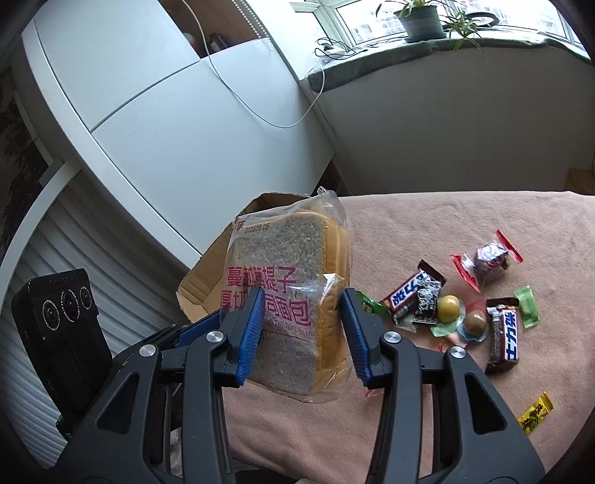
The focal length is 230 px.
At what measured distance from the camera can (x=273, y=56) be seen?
1.858ft

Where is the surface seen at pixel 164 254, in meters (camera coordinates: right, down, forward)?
(-0.257, 0.037, 0.381)

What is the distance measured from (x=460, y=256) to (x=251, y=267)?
22.3 cm

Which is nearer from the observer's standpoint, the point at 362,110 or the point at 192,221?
the point at 192,221

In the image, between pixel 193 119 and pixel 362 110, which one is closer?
pixel 193 119

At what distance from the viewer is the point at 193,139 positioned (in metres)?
0.410

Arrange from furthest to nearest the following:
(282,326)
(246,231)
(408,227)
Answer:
(408,227) → (246,231) → (282,326)

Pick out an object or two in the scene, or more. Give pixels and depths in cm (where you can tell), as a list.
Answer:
- red-edged packet (486, 260): 18.2 cm
- white cabinet (167, 130): 36.0 cm
- pink cloth (446, 223): 26.9 cm
- yellow candy (536, 413)

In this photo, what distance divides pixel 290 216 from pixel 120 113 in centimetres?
41.0

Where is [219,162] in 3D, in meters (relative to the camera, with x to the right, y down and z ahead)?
(-0.175, -0.160, 0.464)

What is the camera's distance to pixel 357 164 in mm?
837

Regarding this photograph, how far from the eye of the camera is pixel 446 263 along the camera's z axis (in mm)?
235

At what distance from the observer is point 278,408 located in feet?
0.688

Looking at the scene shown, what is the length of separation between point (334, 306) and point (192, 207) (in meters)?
0.398

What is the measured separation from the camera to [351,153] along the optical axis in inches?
32.01

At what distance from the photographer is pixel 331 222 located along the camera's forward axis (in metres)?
0.111

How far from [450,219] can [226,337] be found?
1.022ft

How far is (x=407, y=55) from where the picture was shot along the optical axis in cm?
43.5
